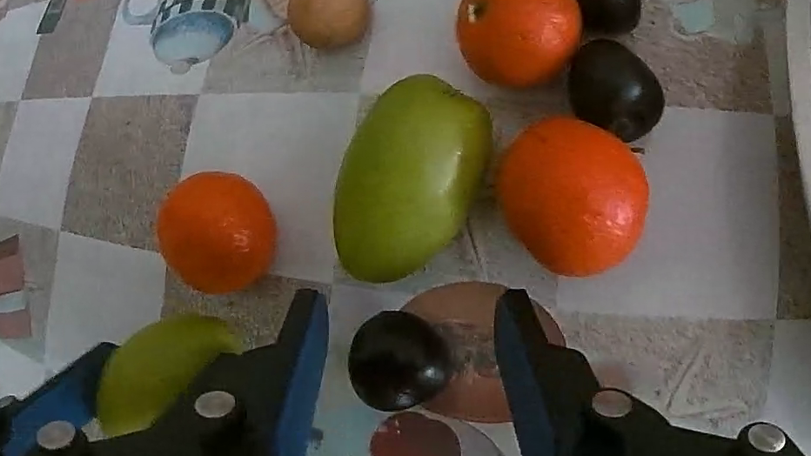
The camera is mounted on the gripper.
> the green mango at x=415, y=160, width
3.3 cm.
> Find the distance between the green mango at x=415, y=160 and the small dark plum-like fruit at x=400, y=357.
4.9 cm.
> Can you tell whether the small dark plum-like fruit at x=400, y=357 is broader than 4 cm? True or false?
False.
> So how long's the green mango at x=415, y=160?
5.3 cm.
